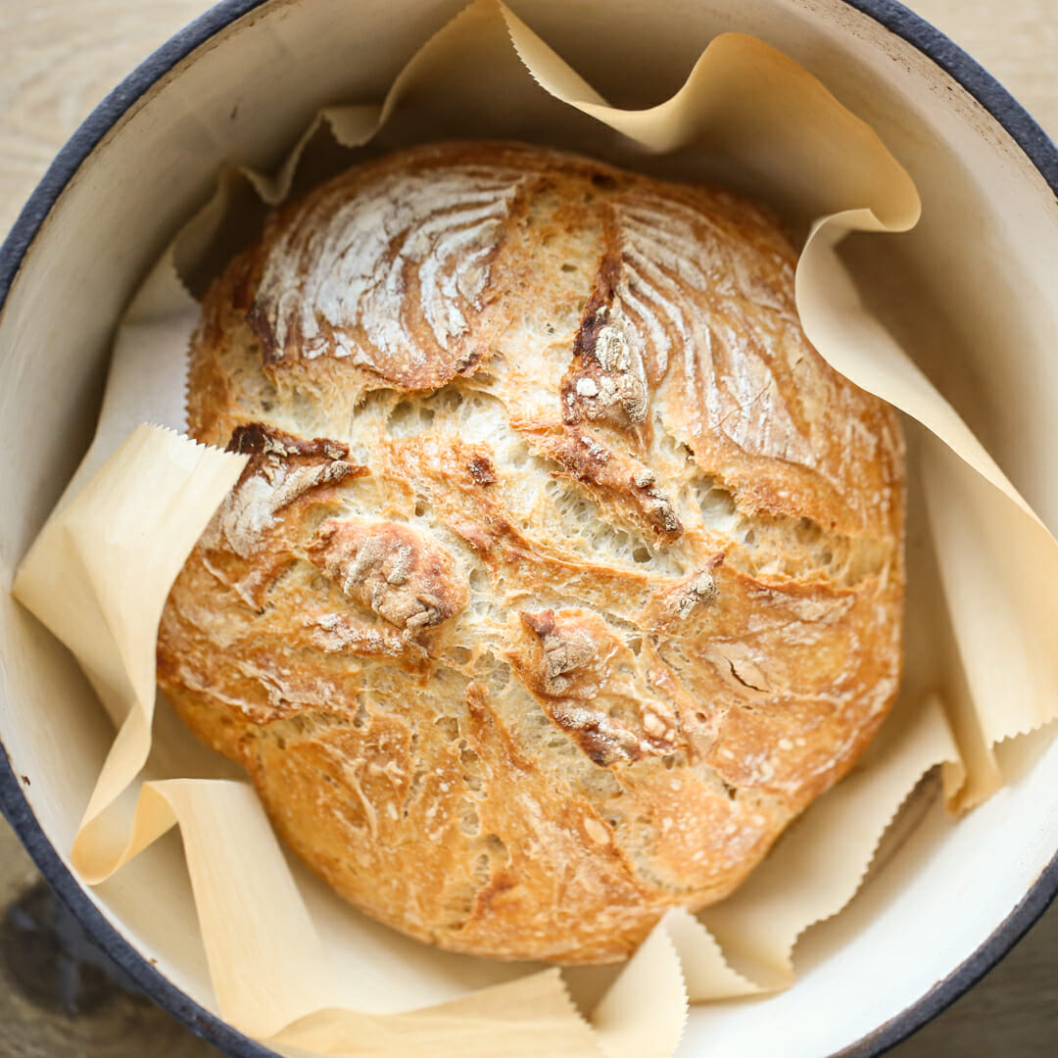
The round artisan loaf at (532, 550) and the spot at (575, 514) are 14 mm apart.
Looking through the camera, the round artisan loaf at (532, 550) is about 407 mm away.
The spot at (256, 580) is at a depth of 418 mm.
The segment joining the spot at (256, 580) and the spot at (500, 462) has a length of 68 mm.
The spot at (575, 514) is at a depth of 411 mm.
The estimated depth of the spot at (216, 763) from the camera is 460 mm.
